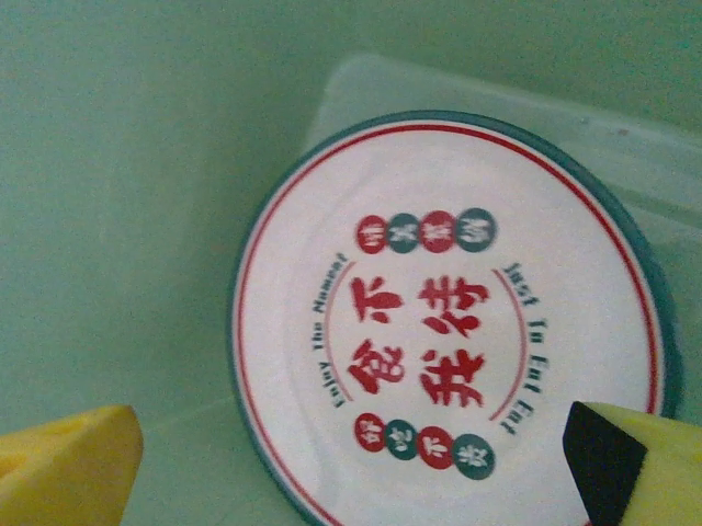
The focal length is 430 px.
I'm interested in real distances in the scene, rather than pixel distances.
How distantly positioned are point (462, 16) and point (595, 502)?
191mm

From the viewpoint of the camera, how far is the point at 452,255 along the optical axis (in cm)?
17.1

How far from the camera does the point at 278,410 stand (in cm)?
21.0

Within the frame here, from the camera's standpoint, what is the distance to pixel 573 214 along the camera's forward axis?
0.140 m

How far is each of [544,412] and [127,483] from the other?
13.3 centimetres

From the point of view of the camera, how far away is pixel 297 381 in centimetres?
21.0

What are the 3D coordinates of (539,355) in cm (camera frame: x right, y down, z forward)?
(6.9, 3.3, 15.3)

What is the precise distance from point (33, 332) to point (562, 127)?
228 millimetres

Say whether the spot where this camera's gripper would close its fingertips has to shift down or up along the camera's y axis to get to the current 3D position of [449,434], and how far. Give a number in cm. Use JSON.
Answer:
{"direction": "down", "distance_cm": 3.2}

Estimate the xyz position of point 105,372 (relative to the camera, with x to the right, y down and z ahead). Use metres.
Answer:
(-0.113, 0.051, 0.202)

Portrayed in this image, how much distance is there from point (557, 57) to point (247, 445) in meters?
0.228

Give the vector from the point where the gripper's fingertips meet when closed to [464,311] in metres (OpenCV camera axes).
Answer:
(0.045, -0.017, 0.076)

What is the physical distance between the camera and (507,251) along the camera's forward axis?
0.159 m

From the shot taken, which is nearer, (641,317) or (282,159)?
(641,317)

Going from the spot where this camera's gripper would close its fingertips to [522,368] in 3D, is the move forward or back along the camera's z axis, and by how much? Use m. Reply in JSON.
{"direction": "forward", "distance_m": 0.064}

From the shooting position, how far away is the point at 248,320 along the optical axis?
216mm

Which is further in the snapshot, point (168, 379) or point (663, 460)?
point (168, 379)

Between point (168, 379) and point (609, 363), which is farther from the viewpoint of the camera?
point (168, 379)

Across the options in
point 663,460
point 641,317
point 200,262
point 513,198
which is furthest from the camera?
point 200,262

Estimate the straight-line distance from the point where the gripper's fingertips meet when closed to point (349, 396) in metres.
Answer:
0.106

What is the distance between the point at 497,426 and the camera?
0.528ft

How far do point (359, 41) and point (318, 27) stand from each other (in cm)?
2.3

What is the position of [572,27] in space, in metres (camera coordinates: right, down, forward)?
(0.089, -0.093, 0.167)

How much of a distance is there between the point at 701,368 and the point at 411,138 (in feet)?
0.425

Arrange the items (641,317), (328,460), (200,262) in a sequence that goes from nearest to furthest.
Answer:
1. (641,317)
2. (328,460)
3. (200,262)

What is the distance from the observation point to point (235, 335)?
218 mm

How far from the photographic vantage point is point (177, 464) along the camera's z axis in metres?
0.197
